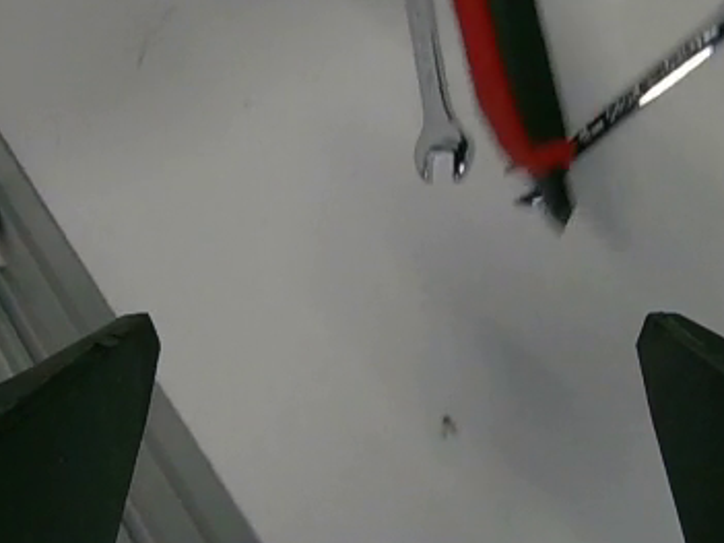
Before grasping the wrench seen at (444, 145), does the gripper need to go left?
no

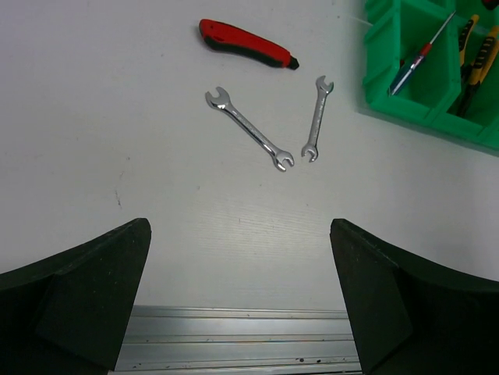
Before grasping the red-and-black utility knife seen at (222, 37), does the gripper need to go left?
yes

